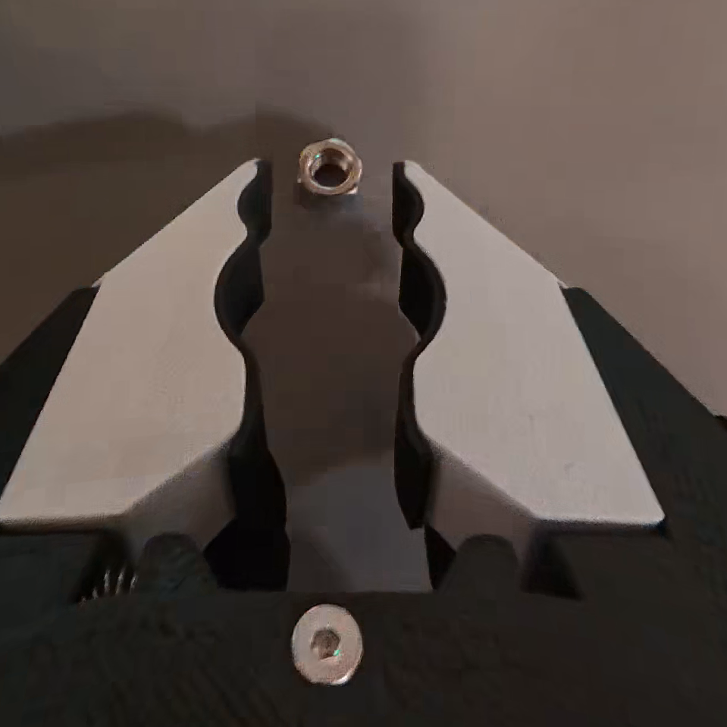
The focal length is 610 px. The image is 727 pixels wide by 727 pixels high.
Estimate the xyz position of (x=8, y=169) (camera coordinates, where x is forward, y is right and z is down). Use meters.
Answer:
(0.160, -0.100, -0.055)

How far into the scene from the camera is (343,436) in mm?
152

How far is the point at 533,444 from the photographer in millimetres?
76

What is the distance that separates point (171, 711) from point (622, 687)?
0.035m

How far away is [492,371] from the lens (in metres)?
0.084

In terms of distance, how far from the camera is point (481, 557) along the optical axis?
6.6 cm

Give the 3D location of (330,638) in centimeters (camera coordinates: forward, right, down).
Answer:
(6.0, -0.3, 2.2)

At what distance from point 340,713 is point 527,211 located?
134 mm

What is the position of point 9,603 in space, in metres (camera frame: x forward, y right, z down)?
(0.062, -0.033, 0.021)

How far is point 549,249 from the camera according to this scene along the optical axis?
159 millimetres

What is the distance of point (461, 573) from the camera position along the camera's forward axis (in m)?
0.065

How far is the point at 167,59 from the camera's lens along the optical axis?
0.165m

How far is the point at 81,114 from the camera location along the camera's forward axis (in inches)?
6.39

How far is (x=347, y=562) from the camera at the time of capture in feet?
0.487
